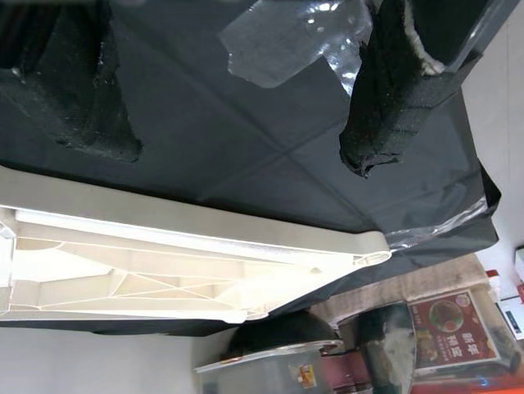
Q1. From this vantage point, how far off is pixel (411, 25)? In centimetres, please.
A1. 6.4 cm

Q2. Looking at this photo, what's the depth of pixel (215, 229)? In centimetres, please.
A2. 35.6 cm

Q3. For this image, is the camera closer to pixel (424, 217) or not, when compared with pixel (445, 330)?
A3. Yes

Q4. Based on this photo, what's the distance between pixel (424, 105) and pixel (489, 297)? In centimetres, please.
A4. 108.4 cm

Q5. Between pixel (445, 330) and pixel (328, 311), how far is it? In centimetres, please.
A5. 32.6 cm

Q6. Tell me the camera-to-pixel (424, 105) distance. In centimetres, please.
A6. 6.6 cm

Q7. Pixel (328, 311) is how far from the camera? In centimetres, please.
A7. 106.2 cm

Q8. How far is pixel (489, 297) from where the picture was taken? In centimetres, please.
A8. 92.0 cm

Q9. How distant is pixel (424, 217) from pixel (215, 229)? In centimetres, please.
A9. 30.0 cm

